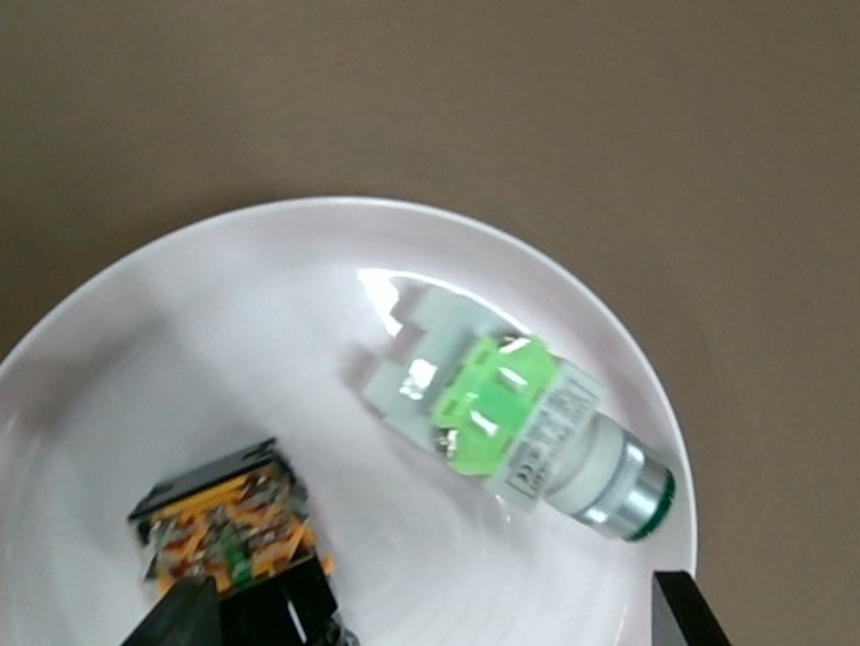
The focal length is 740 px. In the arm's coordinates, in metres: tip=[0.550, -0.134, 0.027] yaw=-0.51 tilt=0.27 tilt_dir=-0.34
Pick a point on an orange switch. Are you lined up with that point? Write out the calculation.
Orange switch: pixel (235, 542)
Spot straight below the gripper: (409, 536)
Gap right in the picture ≈ -0.042 m
Gap up in the picture ≈ 0.012 m
Picture right, in the arm's axes = (cos(yaw), sin(yaw)) = (cos(-0.51), sin(-0.51)) = (0.873, -0.488)
Picture up, in the arm's axes = (-sin(yaw), cos(yaw)) = (0.488, 0.873)
Move = gap right · picture right + gap up · picture up = -0.042 · (0.873, -0.488) + 0.012 · (0.488, 0.873) = (-0.031, 0.031) m
Goal = tip + move = (0.550, -0.134) + (-0.031, 0.031) = (0.519, -0.103) m
Distance to move = √((-0.031)² + 0.031²) = 0.044 m
Lined up (within 0.02 m)? 0.044 ≥ 0.02, so no
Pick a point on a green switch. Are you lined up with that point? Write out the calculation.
Green switch: pixel (508, 419)
Spot straight below the gripper: (409, 536)
Gap right in the picture ≈ 0.019 m
Gap up in the picture ≈ 0.036 m
Picture right, in the arm's axes = (cos(yaw), sin(yaw)) = (cos(-0.51), sin(-0.51)) = (0.873, -0.488)
Picture up, in the arm's axes = (-sin(yaw), cos(yaw)) = (0.488, 0.873)
Move = gap right · picture right + gap up · picture up = 0.019 · (0.873, -0.488) + 0.036 · (0.488, 0.873) = (0.034, 0.022) m
Goal = tip + move = (0.550, -0.134) + (0.034, 0.022) = (0.584, -0.112) m
Distance to move = √(0.034² + 0.022²) = 0.040 m
Lined up (within 0.02 m)? 0.040 ≥ 0.02, so no
